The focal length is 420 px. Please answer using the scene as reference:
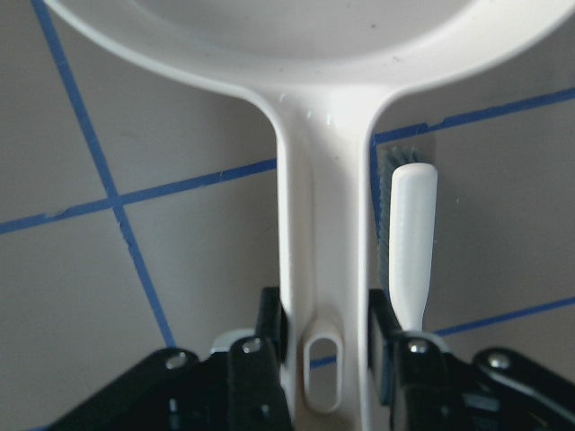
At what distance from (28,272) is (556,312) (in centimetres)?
54.3

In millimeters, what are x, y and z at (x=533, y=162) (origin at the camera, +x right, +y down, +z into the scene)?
(234, -51, 401)

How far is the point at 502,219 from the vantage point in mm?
416

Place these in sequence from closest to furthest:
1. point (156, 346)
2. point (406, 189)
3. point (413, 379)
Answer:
point (413, 379) < point (406, 189) < point (156, 346)

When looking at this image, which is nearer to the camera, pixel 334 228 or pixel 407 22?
pixel 334 228

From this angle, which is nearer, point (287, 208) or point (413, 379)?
point (413, 379)

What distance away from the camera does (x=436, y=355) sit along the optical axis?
0.100m

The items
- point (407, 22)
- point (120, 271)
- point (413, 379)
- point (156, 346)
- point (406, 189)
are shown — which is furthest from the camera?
point (156, 346)

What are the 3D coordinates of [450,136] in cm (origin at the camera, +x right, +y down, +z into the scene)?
(14.7, -7.3, 38.4)

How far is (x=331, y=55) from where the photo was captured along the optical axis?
0.190m

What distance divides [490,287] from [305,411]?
361mm

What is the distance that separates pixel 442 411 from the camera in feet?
0.269

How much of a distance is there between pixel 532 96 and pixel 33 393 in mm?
569

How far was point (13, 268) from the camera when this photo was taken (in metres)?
0.377

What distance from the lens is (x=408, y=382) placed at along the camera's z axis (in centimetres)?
9.2

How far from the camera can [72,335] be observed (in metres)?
0.407

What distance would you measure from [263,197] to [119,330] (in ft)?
0.644

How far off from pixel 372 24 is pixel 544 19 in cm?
7.0

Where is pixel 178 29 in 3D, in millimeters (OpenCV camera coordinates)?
(-51, -84, 188)

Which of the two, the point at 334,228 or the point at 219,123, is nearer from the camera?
the point at 334,228

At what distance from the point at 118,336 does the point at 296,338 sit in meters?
0.332

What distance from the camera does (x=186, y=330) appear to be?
41.8cm

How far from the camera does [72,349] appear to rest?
0.412 meters
